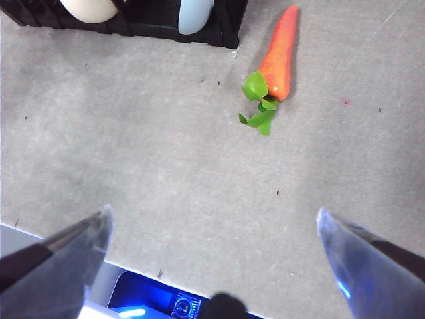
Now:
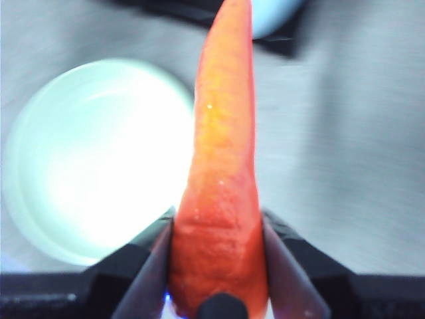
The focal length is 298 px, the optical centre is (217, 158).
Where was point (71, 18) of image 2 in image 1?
[66, 49]
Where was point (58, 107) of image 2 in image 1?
[61, 112]
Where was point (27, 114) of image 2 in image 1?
[39, 121]
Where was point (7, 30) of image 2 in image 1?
[18, 65]
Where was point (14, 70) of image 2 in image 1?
[26, 93]
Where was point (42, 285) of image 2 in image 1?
on the gripper
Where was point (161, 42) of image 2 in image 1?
[133, 53]
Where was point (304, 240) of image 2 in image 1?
on the gripper
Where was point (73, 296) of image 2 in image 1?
on the gripper
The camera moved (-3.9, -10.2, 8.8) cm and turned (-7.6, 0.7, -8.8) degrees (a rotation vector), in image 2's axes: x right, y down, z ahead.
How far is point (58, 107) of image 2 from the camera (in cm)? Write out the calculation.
In image 1: (61, 112)
Lens distortion: small
Without the rotation = (61, 112) rotated by (7.6, -0.7, 8.8) degrees = (63, 45)
Shift in y = 45 - 107 = -62 px
Pixels from centre = 45 - 158 = -113 px
Depth = (focal length * move down - pixels from centre * move ahead) / shift = (298 * (-10.2) - (-113) * 8.8) / (-62) = (-3039.6 - (-994.4)) / (-62) = -2045.2 / (-62) = 33.0 cm
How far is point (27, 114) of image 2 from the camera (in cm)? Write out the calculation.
In image 1: (39, 121)
Lens distortion: small
Without the rotation = (39, 121) rotated by (7.6, -0.7, 8.8) degrees = (39, 51)
Shift in y = 51 - 114 = -63 px
Pixels from centre = 51 - 158 = -107 px
Depth = (focal length * move down - pixels from centre * move ahead) / shift = (298 * (-10.2) - (-107) * 8.8) / (-63) = (-3039.6 - (-941.6)) / (-63) = -2098 / (-63) = 33.3 cm
